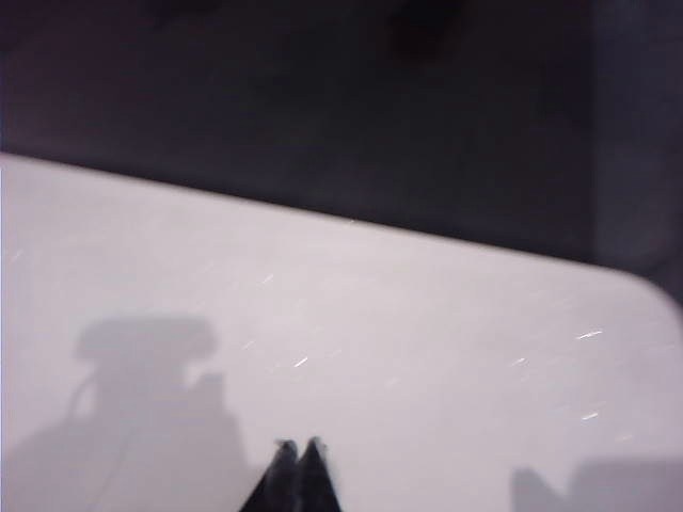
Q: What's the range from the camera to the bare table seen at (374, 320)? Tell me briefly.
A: It's roughly 353 millimetres from the lens.
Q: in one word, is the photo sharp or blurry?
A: blurry
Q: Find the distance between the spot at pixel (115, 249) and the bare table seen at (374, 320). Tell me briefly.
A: roughly 218 millimetres
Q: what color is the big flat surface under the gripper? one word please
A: white
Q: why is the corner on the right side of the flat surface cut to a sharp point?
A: it isn't sharp, that corner is rounded.
